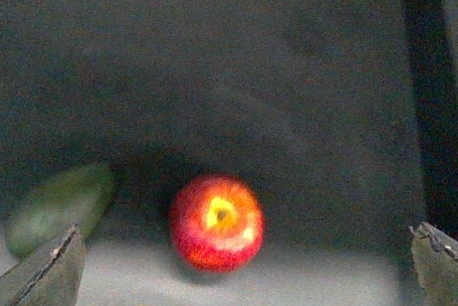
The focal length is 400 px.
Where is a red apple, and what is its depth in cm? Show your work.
Position in the image: (215, 211)
Edges: (216, 174), (216, 271)
Span in the image = 271 - 174 = 97 px
Actual span ≈ 8.2 cm
Distance = focal length * actual span / span in the image = 400 * 8.2 / 97 = 33.8 cm
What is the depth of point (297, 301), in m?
0.38
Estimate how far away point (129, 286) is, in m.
0.35
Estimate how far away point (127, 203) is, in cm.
37.6
